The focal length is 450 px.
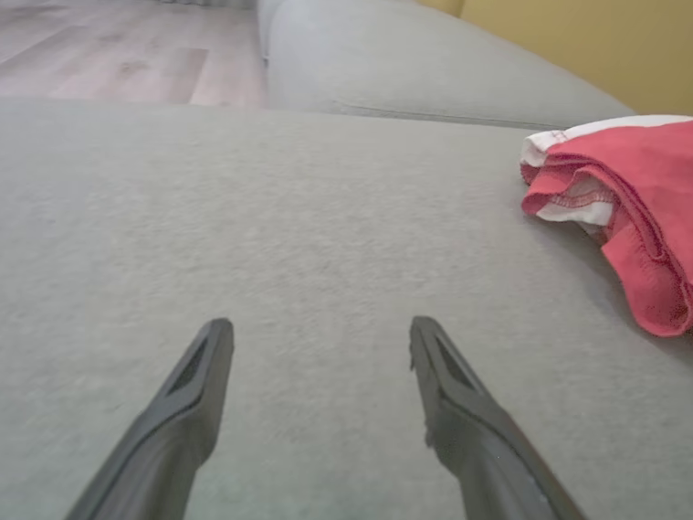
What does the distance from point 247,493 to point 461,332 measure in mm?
104

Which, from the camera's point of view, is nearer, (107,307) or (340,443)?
(340,443)

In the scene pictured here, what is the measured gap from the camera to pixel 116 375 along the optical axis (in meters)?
0.145

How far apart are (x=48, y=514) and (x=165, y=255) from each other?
0.110 m

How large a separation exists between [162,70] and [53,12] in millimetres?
1279

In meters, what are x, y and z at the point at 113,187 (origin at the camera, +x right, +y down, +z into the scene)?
(-0.124, -0.038, 0.234)

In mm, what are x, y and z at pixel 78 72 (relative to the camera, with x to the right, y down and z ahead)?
(-985, -692, 1627)

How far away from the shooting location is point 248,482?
0.414 ft

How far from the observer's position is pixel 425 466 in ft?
0.457

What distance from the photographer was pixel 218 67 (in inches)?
76.12

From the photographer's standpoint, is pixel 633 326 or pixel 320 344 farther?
pixel 633 326

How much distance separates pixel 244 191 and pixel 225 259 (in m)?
0.061

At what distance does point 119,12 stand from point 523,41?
2498 millimetres

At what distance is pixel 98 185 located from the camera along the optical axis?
23.4 centimetres

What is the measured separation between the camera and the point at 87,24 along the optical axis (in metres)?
2.300

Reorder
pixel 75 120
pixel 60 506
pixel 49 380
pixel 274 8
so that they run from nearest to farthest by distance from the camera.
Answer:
pixel 60 506
pixel 49 380
pixel 75 120
pixel 274 8

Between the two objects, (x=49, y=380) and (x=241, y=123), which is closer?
(x=49, y=380)

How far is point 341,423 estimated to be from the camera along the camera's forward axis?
145mm

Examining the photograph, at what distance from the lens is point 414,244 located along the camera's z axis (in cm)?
22.8

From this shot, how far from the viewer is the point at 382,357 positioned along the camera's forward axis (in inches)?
6.64

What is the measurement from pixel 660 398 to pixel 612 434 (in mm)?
33

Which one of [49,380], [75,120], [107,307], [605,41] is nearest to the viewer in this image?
[49,380]

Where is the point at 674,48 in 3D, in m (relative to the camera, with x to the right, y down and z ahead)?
(0.527, -0.339, 0.757)
